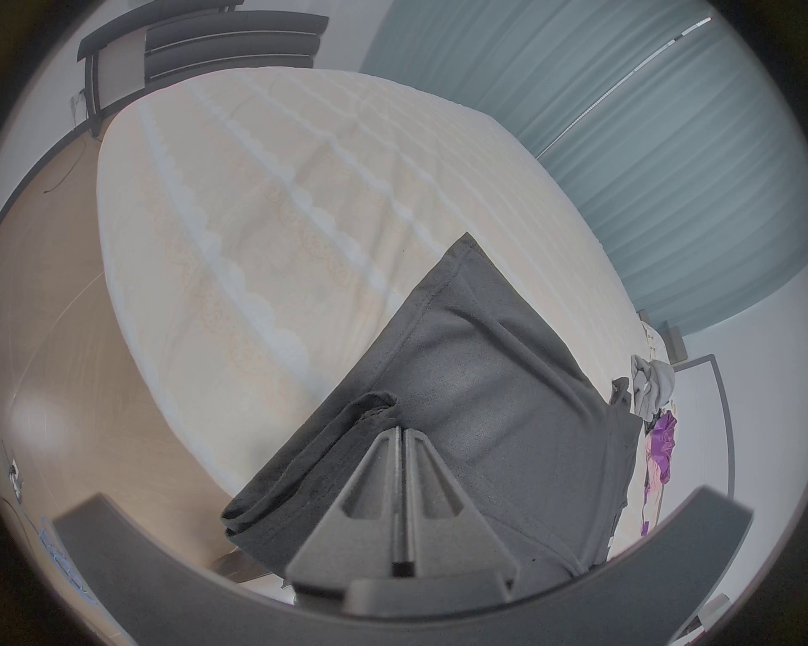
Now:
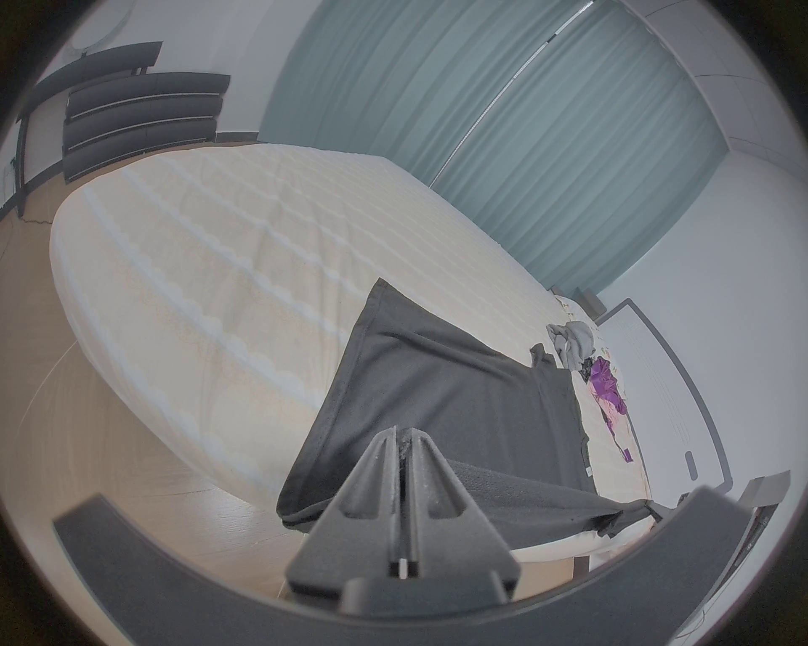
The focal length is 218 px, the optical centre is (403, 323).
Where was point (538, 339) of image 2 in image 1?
[624, 370]
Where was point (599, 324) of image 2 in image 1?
[675, 371]
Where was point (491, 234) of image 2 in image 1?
[592, 230]
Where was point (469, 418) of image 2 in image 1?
[528, 461]
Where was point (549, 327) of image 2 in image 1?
[634, 358]
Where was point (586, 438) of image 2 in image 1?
[624, 503]
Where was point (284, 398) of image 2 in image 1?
[273, 371]
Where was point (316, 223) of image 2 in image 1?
[397, 151]
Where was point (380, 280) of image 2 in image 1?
[467, 236]
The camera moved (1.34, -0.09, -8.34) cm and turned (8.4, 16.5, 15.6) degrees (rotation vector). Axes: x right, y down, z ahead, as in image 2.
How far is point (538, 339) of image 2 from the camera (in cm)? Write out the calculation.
Match in image 1: (624, 370)
Lens distortion: too large to triangulate
Depth: about 59.1 cm
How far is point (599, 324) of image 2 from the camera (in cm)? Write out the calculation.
Match in image 1: (675, 371)
Lens distortion: too large to triangulate
Depth: about 142.4 cm
